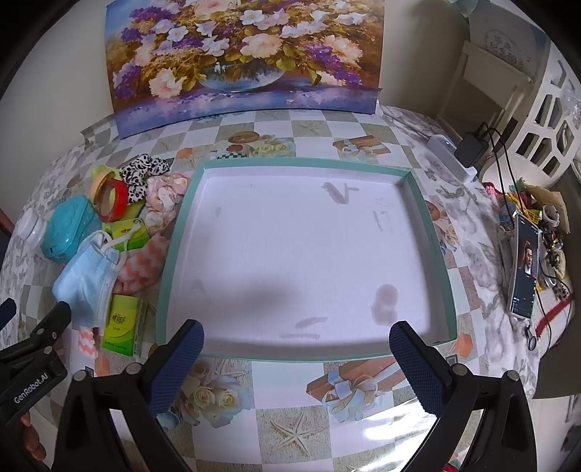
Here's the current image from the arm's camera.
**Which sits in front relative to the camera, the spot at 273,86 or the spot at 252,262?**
spot at 252,262

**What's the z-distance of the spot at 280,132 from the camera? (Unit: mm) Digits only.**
342

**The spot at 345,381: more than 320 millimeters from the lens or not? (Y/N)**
N

